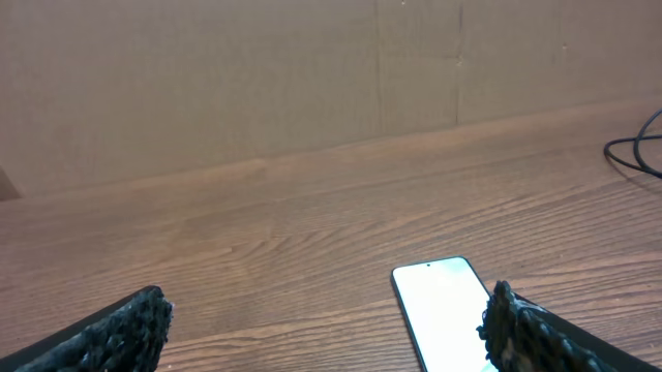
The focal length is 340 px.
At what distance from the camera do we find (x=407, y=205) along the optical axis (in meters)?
0.428

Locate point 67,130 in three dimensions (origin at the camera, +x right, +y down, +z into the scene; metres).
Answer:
(-0.440, -0.093, 0.554)

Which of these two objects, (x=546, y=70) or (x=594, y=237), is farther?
(x=546, y=70)

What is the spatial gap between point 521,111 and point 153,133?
0.677m

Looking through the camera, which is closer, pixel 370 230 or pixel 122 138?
pixel 370 230

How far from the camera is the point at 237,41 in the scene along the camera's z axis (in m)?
0.527

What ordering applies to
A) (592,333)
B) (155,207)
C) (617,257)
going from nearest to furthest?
(592,333) → (617,257) → (155,207)

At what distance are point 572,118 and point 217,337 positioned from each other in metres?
0.662

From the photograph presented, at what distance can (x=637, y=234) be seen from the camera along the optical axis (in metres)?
0.334

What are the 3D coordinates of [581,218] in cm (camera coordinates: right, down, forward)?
(27.3, 3.5, 36.4)

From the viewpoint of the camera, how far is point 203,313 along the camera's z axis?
0.316 m

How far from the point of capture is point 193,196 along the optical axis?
1.702 feet

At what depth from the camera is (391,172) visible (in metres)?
0.509

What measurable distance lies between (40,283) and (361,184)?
409 mm

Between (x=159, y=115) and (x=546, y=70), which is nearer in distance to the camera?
(x=159, y=115)

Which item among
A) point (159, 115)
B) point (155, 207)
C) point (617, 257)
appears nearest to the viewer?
point (617, 257)

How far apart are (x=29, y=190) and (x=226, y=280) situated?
50.1cm

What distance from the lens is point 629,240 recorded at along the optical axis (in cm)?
32.7

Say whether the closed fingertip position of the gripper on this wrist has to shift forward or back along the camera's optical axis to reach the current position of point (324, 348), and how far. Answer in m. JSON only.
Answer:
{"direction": "forward", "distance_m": 0.174}

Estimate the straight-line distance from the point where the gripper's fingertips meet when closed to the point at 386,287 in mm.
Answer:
235

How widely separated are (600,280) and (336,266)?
0.237m

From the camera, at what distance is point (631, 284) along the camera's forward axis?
0.932 feet

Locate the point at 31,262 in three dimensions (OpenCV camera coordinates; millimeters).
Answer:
(-381, 97, 422)

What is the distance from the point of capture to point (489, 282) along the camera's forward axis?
0.305 m

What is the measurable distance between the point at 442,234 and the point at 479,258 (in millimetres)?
50

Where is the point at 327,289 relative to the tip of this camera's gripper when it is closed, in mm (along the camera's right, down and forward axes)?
(-3, 65, 227)

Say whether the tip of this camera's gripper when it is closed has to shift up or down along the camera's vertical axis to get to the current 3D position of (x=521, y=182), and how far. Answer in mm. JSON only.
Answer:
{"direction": "up", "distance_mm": 39}
